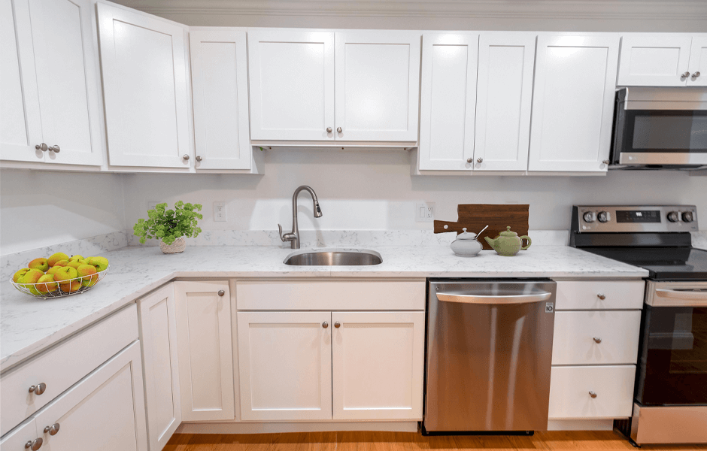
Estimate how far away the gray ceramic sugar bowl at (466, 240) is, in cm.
176.5
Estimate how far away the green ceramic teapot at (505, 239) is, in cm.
181.6
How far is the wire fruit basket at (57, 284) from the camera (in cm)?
112.0
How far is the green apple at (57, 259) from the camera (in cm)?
121.1
